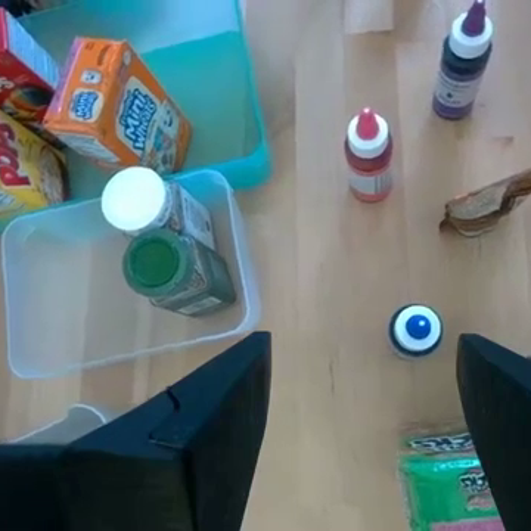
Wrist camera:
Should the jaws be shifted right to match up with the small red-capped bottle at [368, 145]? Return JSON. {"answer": true}
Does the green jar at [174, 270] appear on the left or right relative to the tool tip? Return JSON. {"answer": "left"}
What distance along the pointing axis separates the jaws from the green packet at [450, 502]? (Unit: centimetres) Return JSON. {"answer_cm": 9.1}
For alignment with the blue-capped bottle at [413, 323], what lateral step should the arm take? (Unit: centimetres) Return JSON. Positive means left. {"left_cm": -4.6}
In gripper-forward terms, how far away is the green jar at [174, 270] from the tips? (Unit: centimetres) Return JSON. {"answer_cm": 18.8}
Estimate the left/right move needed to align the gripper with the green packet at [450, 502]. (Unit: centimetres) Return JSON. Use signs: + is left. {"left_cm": -5.7}
